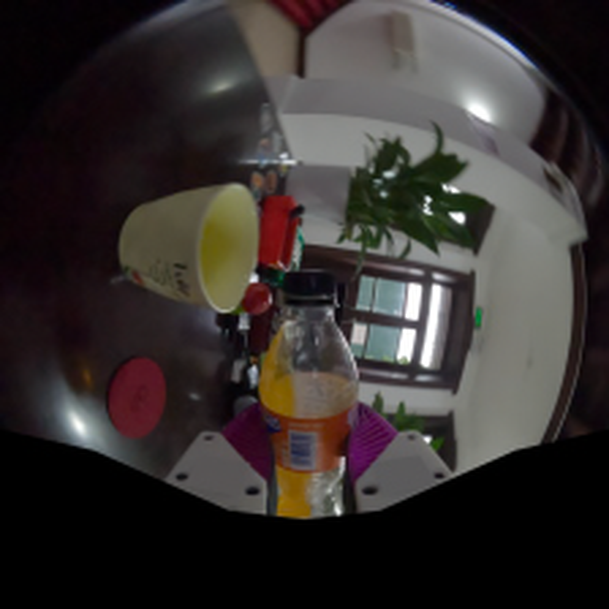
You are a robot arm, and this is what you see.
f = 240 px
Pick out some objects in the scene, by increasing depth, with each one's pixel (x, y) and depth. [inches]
1. yellow paper cup: [199, 246]; 4.7 in
2. red round coaster: [140, 387]; 6.9 in
3. red container: [275, 224]; 16.8 in
4. green potted plant: [387, 194]; 20.1 in
5. window: [403, 324]; 136.8 in

